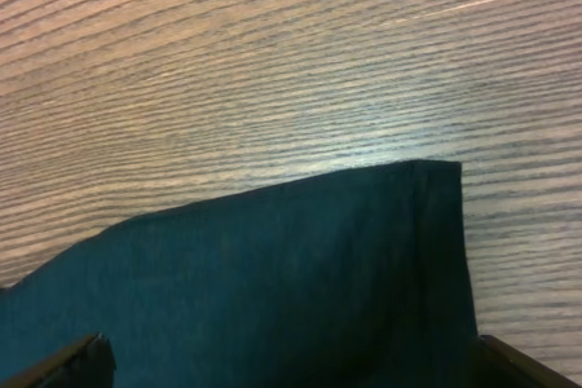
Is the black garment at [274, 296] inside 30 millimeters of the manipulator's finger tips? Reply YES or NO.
NO
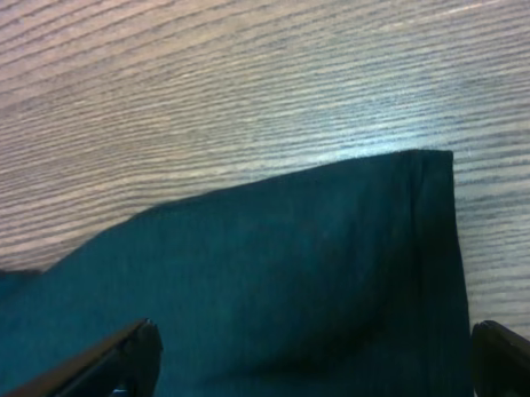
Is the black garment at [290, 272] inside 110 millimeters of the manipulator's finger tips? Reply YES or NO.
YES
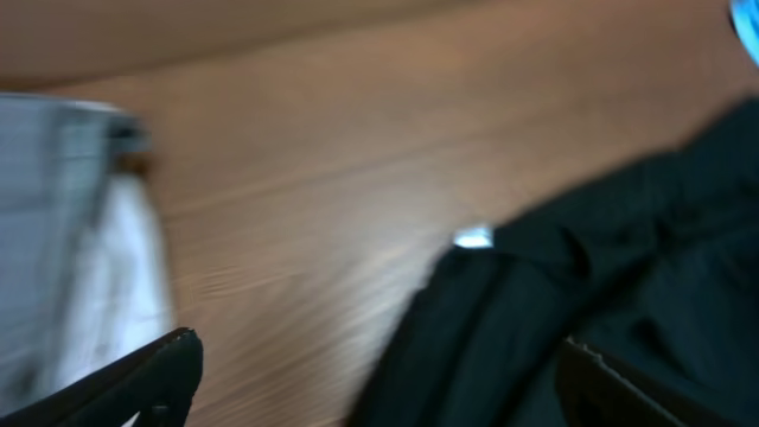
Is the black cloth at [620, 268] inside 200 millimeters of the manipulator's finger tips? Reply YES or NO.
NO
